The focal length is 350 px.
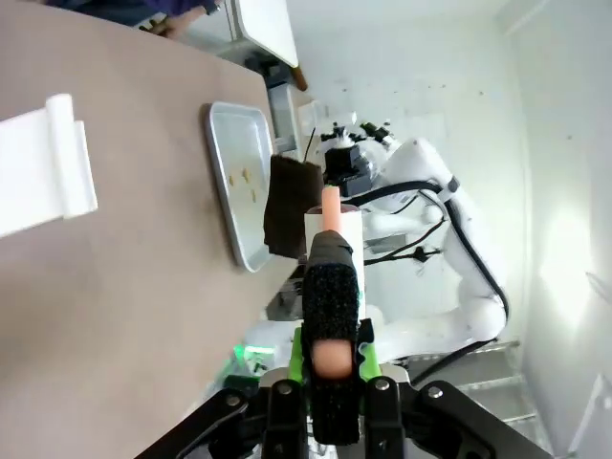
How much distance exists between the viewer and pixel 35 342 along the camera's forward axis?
246mm

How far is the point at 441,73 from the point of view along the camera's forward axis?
3334 millimetres

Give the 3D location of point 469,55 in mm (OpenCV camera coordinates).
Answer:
(1931, -2042, 3213)

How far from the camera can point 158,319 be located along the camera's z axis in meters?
0.426

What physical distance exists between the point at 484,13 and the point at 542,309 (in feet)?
11.628

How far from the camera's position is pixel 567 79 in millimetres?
2339

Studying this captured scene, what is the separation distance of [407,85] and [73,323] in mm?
3877

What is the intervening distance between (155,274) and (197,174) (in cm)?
19.4

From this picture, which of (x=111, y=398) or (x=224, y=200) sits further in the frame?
(x=224, y=200)

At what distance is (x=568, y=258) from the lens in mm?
2842

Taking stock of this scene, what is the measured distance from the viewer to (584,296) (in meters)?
2.589

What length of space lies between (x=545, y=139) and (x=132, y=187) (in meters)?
3.952

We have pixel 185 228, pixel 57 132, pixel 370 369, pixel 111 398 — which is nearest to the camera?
pixel 370 369

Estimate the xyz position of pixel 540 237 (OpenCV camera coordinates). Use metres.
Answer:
(2.802, 0.008, 3.343)

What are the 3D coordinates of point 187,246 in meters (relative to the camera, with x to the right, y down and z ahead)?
(-0.170, 0.014, 0.513)

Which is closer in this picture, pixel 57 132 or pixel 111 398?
pixel 57 132

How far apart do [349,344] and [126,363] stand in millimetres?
355

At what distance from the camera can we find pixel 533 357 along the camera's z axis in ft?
11.691

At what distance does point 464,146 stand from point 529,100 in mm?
991

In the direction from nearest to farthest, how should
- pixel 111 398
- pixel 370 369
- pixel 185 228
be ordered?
1. pixel 370 369
2. pixel 111 398
3. pixel 185 228

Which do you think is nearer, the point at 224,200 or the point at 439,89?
the point at 224,200

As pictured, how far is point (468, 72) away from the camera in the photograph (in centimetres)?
327.7

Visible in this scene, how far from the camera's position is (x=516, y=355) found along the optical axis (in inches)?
151.56
